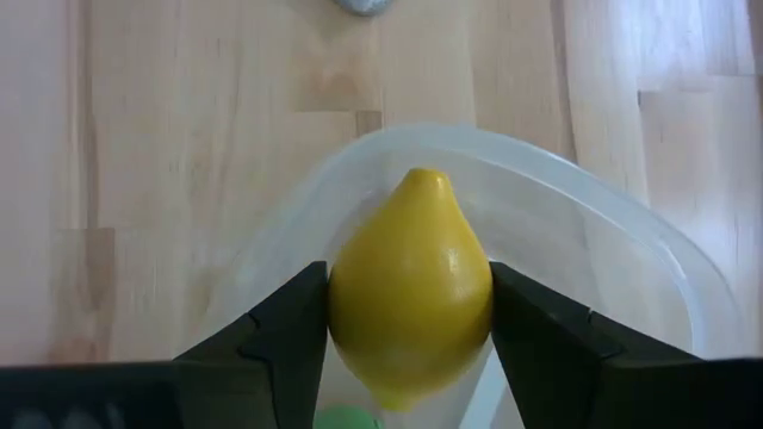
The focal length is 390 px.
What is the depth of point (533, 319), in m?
0.081
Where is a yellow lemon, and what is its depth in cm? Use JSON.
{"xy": [409, 281], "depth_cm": 8.5}
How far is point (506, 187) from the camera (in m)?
0.178
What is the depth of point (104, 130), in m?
0.154
